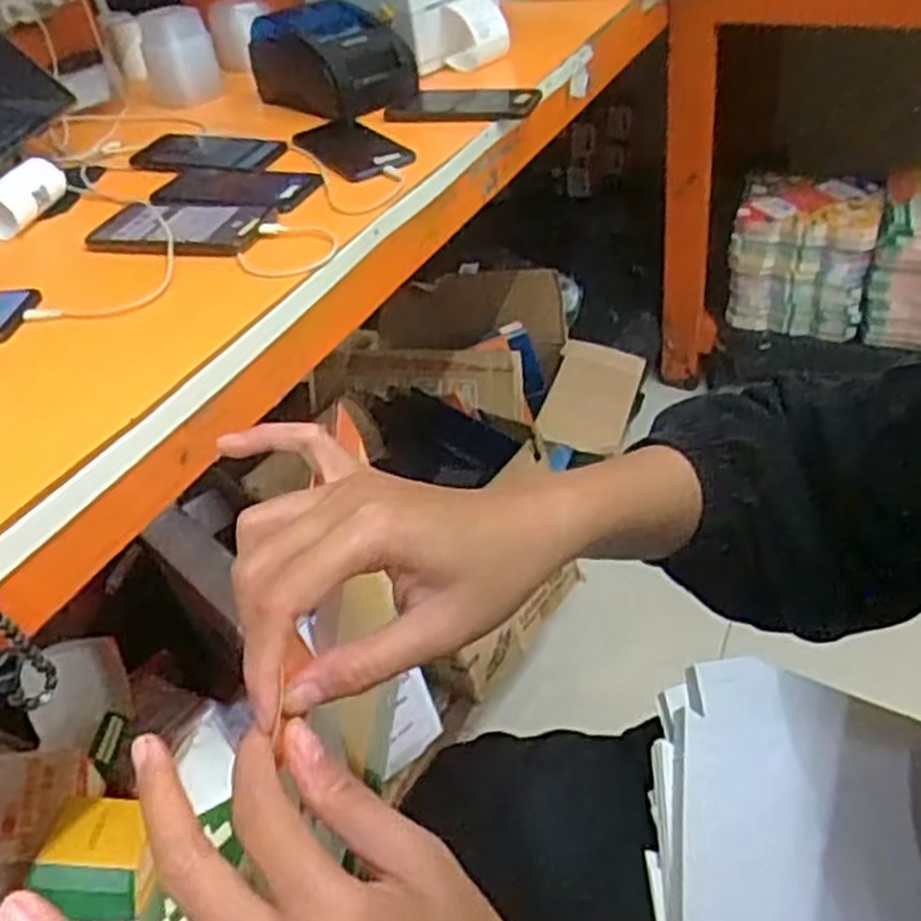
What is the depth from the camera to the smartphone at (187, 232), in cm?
80.3
